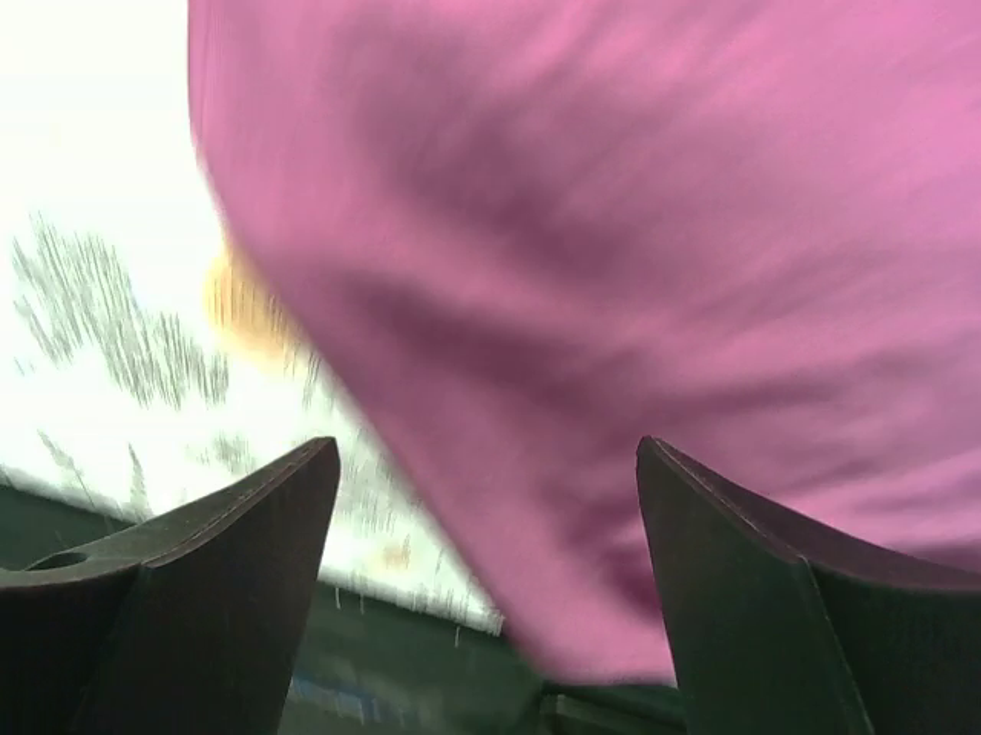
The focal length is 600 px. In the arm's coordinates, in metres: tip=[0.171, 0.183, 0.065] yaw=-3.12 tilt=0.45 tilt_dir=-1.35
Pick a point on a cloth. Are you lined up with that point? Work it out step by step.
Cloth: at (563, 228)
Where the gripper would land: (503, 362)
Error right in the image ~ 0.018 m
Error up in the image ~ 0.045 m
Image right, in the arm's axes = (cos(yaw), sin(yaw)) = (cos(-3.12), sin(-3.12)) = (-1.000, -0.022)
Image up, in the arm's axes = (-sin(yaw), cos(yaw)) = (0.022, -1.000)
Move = error right * image right + error up * image up = 0.018 * (-1.000, -0.022) + 0.045 * (0.022, -1.000) = (-0.017, -0.045) m
Target = tip + move = (0.171, 0.183) + (-0.017, -0.045) = (0.154, 0.138) m
Length of the move = sqrt((-0.017)**2 + (-0.045)**2) = 0.048 m
Lined up (within 0.02 m)? 0.048 >= 0.02, so no
